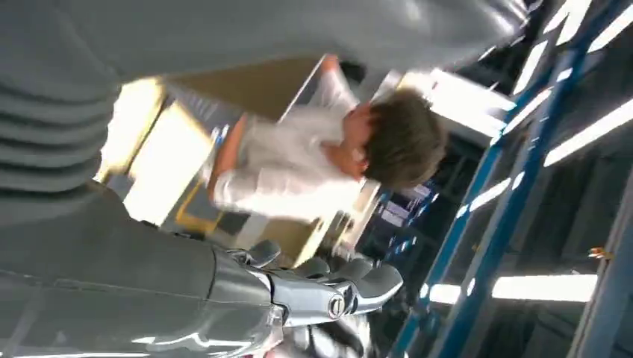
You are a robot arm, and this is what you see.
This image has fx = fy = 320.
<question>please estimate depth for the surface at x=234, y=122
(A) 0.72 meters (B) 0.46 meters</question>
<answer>A</answer>
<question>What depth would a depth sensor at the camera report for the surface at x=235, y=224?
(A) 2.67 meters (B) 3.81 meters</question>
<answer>A</answer>
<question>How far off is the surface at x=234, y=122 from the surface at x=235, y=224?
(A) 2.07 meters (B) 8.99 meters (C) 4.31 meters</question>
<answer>A</answer>
